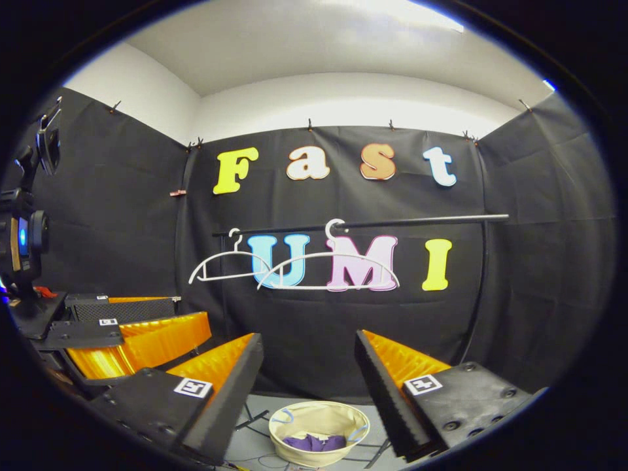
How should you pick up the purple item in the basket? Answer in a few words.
Pinch the fabric gently and lift.
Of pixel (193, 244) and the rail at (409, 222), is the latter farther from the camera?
nope
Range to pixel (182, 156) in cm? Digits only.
109.4
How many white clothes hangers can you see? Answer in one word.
Two
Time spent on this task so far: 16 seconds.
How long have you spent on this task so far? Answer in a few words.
16 seconds
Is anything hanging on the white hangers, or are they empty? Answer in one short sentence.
The white hangers are empty.
